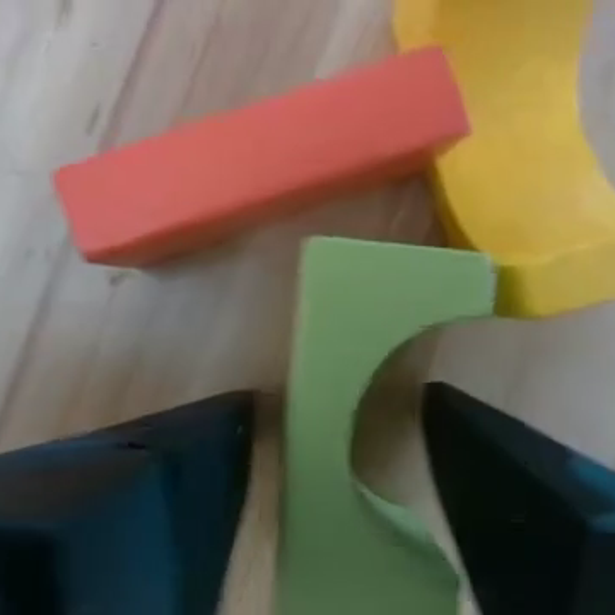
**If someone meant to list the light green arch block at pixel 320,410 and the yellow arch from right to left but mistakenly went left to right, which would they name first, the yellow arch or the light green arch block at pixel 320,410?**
The light green arch block

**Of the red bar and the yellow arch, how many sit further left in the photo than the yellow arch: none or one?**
One

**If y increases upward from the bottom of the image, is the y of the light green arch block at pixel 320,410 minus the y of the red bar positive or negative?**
Negative

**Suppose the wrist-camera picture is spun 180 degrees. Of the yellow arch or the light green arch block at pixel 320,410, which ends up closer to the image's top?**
The light green arch block

